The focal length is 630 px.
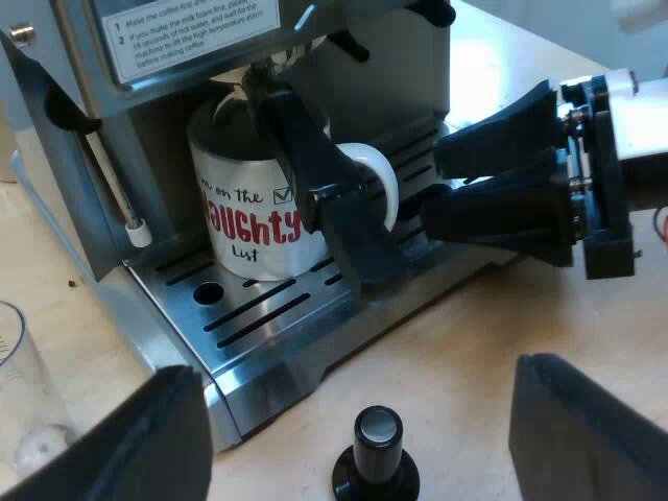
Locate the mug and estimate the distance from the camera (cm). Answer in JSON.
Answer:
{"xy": [231, 165], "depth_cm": 33.4}

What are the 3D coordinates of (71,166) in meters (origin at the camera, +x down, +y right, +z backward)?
(-0.056, -0.152, -0.357)

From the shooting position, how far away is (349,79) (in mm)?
445

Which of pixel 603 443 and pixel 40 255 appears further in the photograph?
pixel 40 255

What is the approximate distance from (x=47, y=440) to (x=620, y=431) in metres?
0.334

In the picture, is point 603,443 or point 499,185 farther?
point 499,185

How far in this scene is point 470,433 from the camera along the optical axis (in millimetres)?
387

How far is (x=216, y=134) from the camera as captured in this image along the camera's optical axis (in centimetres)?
34.4

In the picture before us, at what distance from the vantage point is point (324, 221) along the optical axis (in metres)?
0.243

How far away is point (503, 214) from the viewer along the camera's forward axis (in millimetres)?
306

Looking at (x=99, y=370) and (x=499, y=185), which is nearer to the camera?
(x=499, y=185)

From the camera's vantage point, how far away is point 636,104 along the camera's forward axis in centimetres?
29.0

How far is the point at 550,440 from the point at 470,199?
225 millimetres

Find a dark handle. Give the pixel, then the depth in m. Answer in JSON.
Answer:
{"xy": [312, 167], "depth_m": 0.253}

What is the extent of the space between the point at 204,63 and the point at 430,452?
25.5 centimetres

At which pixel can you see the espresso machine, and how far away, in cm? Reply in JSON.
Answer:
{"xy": [104, 177], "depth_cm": 36.0}

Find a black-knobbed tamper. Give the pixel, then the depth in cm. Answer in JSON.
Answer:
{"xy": [377, 459], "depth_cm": 31.8}

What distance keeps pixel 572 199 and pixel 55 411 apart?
0.939ft

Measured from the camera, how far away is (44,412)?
1.095 ft

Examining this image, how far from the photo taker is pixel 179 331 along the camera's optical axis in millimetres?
373

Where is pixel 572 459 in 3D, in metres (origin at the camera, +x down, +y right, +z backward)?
(0.028, 0.034, -0.093)
